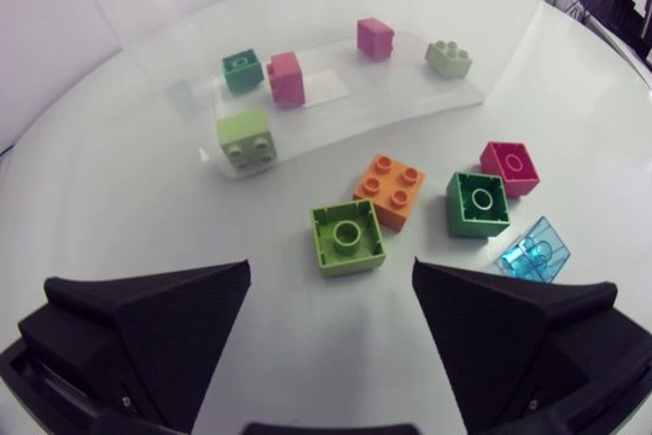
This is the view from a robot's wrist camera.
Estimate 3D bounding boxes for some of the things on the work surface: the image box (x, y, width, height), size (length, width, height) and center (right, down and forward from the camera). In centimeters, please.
- lime green toy block: [310, 198, 75, 79]; [3.4, 3.3, 2.5]; [1.1, 1.3, 13.8] cm
- lime green toy block: [447, 172, 64, 65]; [3.8, 3.5, 2.4]; [8.6, -0.4, 14.2] cm
- orange toy block: [353, 153, 72, 78]; [3.4, 3.1, 2.3]; [3.5, -1.3, 15.0] cm
- lime green toy block: [217, 108, 59, 62]; [2.9, 0.4, 5.3]; [-4.4, -3.9, 15.1] cm

